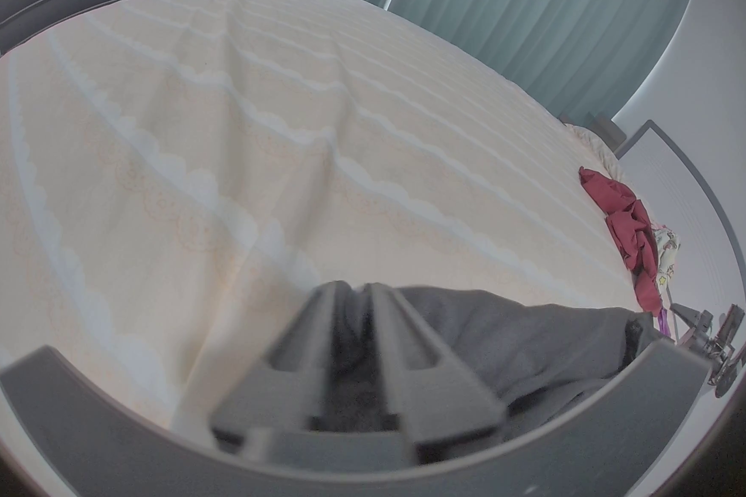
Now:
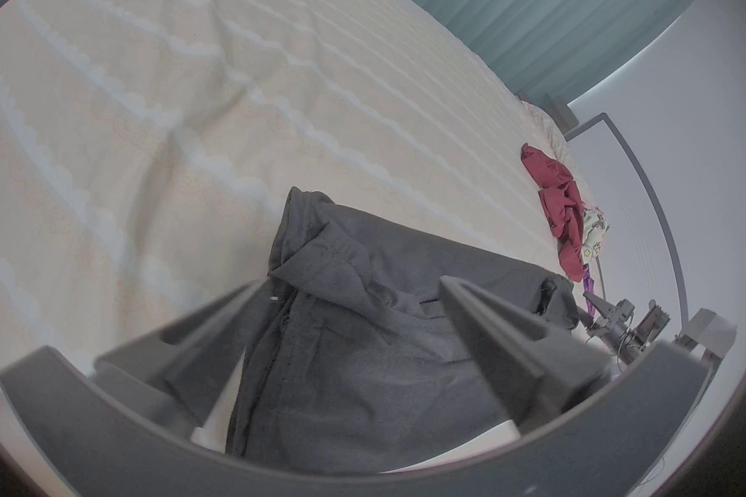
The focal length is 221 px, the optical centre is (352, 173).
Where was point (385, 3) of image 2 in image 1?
[413, 37]
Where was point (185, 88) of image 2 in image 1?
[183, 113]
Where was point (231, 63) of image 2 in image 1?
[241, 88]
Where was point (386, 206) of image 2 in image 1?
[440, 259]
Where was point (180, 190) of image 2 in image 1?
[150, 229]
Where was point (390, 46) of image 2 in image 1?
[424, 73]
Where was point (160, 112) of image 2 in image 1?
[150, 137]
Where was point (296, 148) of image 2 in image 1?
[312, 181]
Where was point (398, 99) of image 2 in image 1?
[441, 124]
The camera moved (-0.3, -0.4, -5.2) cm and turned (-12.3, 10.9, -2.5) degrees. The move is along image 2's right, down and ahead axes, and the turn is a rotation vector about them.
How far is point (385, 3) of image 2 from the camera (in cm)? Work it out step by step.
Match in image 1: (413, 37)
Lens distortion: too large to triangulate
Depth by eye: about 56.7 cm
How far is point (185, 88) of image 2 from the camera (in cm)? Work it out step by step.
Match in image 1: (183, 113)
Lens distortion: too large to triangulate
Depth by eye: about 14.5 cm
